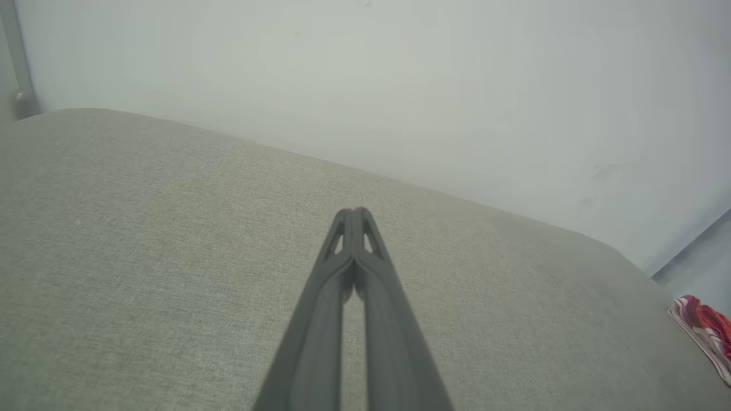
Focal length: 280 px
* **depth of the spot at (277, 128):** 63.4 centimetres.
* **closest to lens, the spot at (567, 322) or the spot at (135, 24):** The spot at (567, 322).
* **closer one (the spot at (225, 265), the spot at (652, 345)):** The spot at (225, 265).
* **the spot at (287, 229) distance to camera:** 29.0 centimetres.
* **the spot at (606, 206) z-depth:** 79.5 centimetres.
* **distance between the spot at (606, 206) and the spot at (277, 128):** 93.7 centimetres.
